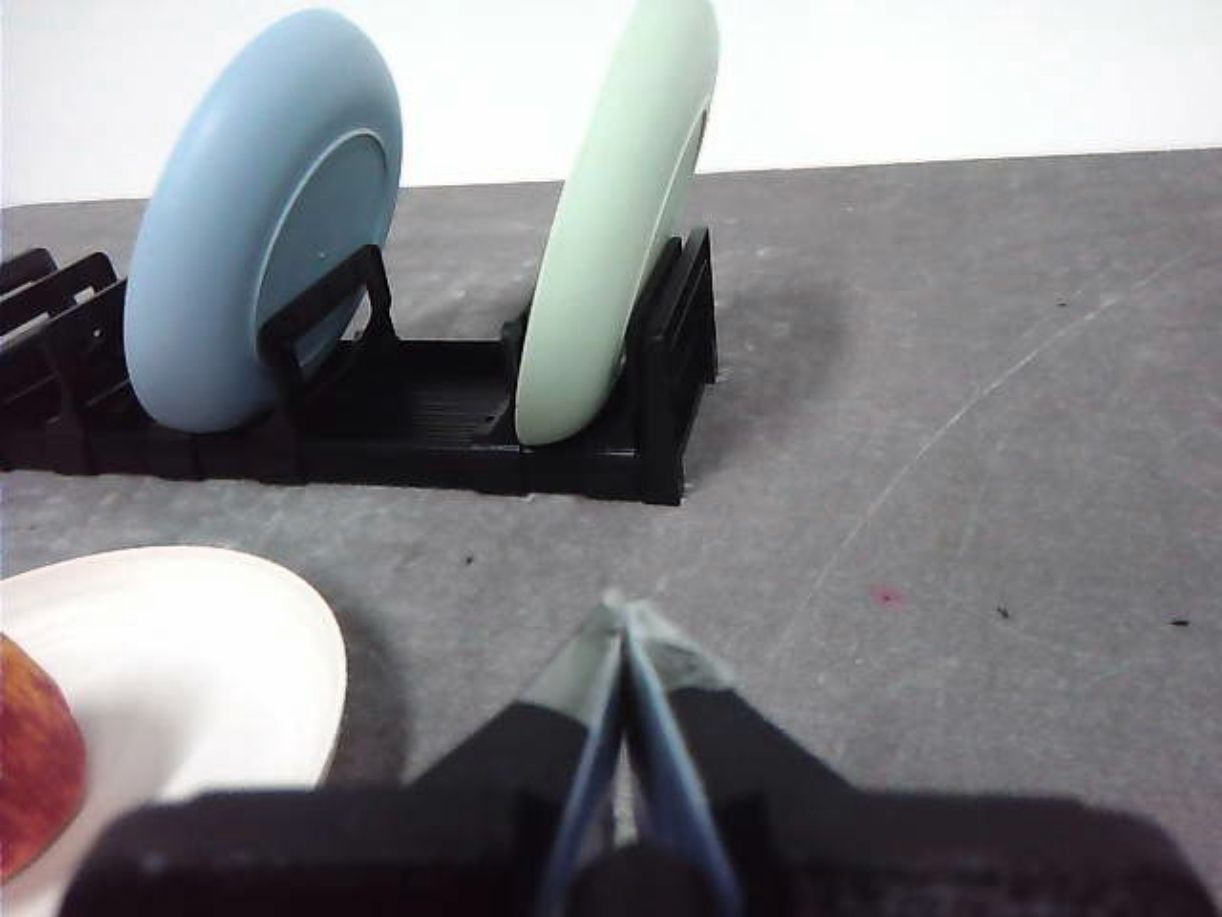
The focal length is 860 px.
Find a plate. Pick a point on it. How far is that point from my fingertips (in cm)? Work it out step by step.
Where the fingertips would meet: pixel (625, 622), depth ≈ 13.4 cm
Plate: pixel (277, 182), depth ≈ 32.8 cm
Forward = object depth - fingertip depth = 32.8 - 13.4 = 19.4 cm
Right of the fingertips ≈ -13.2 cm
Down from the fingertips ≈ -13.0 cm
Distance = √(forward² + right² + down²) = √(19.4² + (-13.2)² + (-13.0)²) = 26.8 cm
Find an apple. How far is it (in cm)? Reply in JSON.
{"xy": [41, 736], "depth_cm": 23.5}
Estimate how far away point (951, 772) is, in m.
0.242
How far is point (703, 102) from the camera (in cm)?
31.6
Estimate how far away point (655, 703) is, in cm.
9.7
